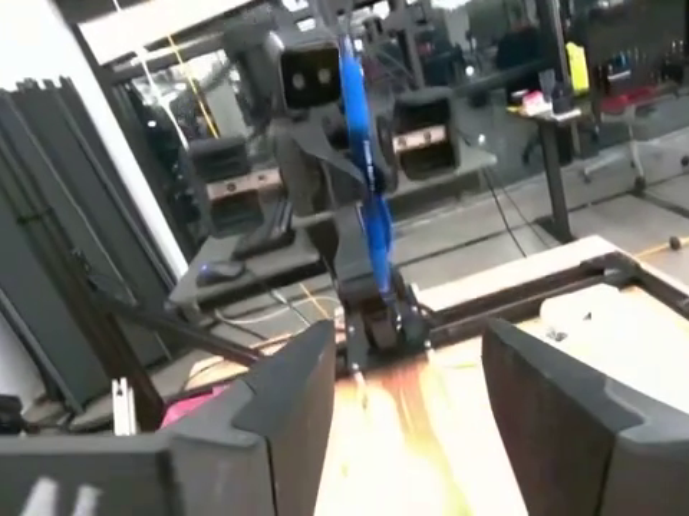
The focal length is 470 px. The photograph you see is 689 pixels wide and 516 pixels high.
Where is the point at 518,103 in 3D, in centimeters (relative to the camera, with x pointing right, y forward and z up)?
(103.5, 269.4, 91.4)

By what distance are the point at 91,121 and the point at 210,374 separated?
305.1 cm

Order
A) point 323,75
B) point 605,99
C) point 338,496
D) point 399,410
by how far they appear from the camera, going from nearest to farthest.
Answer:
point 323,75 < point 338,496 < point 399,410 < point 605,99

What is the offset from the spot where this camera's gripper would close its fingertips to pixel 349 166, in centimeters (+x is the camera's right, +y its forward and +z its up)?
(-1.3, 17.8, 7.5)

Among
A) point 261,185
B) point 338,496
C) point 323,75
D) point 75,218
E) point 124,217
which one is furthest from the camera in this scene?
point 124,217

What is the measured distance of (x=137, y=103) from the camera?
3.581m

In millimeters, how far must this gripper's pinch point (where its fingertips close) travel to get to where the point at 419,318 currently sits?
600

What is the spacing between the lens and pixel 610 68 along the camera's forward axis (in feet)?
6.607

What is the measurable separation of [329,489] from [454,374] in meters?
0.214

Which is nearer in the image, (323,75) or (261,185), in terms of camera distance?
(261,185)

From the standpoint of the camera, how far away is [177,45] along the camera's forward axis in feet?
11.196

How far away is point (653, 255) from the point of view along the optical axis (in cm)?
229.0

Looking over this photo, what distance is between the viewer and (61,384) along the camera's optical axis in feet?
8.868

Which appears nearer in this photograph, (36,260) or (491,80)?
(36,260)

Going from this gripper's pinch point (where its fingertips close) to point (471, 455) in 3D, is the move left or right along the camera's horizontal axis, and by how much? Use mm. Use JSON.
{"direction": "right", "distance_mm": 117}

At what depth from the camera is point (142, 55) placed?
3.426 metres

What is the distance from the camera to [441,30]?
3401mm

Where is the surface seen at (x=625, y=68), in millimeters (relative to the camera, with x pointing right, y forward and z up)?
(1261, 2008, 855)

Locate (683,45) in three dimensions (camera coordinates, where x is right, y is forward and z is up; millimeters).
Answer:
(1526, 1989, 958)

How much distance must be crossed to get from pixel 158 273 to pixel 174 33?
5.644ft

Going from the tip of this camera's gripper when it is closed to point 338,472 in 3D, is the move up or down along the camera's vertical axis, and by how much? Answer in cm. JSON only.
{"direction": "down", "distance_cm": 22.2}

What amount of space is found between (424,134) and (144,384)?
0.581 meters

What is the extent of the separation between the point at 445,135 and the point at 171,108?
3.742 metres

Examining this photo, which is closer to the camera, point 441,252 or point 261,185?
point 261,185

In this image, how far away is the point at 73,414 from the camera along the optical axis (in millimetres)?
2674

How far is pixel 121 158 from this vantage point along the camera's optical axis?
3.346m

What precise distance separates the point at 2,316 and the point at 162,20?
2.204 metres
